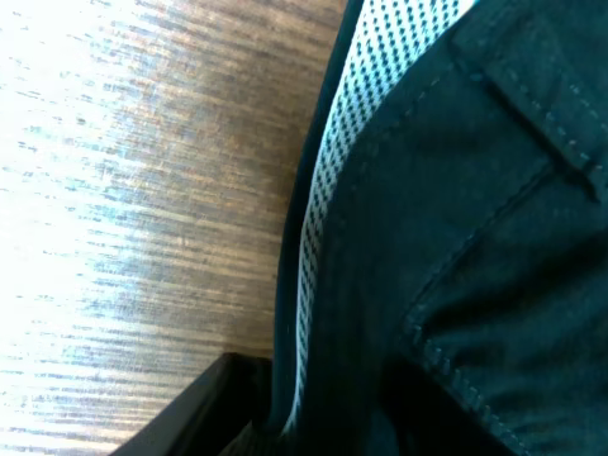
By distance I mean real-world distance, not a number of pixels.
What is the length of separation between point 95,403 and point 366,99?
3.51 inches

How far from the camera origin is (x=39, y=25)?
0.066m

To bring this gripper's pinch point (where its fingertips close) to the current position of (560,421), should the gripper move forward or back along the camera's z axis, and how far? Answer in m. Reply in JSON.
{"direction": "forward", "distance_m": 0.025}

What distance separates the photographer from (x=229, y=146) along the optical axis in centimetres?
7.8

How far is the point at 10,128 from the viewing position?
7.1 cm

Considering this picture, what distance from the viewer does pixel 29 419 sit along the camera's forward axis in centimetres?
9.4

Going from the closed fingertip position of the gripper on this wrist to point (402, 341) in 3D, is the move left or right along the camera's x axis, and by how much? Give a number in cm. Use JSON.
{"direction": "right", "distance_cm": 2.0}

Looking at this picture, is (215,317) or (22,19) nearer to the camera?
(22,19)

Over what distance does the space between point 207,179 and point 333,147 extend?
25 mm

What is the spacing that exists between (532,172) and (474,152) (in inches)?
0.61

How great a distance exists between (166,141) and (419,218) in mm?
53

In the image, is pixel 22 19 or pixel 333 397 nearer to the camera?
pixel 22 19

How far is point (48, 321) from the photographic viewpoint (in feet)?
0.280

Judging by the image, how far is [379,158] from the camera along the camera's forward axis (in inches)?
3.23

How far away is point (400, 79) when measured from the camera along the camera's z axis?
0.250 feet

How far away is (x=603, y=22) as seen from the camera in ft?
0.255

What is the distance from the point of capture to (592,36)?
0.257 ft

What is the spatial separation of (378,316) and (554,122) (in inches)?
2.18

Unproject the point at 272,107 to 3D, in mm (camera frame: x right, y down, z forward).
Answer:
(-6, -22, 76)

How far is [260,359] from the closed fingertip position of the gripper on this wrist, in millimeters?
13

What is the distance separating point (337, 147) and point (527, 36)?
4.2cm

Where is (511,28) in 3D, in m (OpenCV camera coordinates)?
(0.039, -0.038, 0.076)

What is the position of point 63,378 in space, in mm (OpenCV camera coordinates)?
(-52, 33, 91)

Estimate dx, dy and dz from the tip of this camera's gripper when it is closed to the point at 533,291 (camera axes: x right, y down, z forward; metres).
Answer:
(0.055, -0.018, 0.005)
